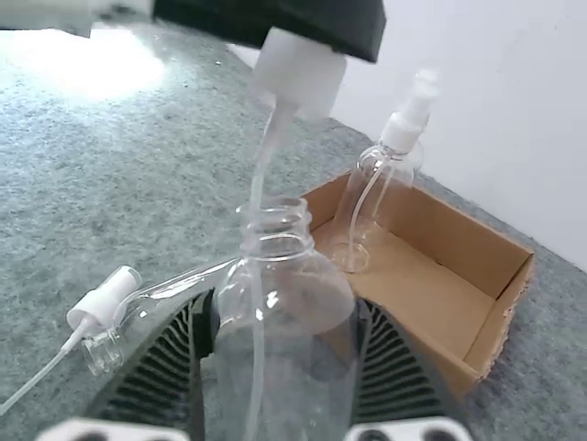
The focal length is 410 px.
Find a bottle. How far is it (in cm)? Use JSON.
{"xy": [304, 317], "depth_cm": 12.0}
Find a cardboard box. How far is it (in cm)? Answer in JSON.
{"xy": [447, 275], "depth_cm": 37.7}
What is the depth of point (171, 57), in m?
0.63
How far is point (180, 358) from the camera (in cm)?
9.9
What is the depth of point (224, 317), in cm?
12.2
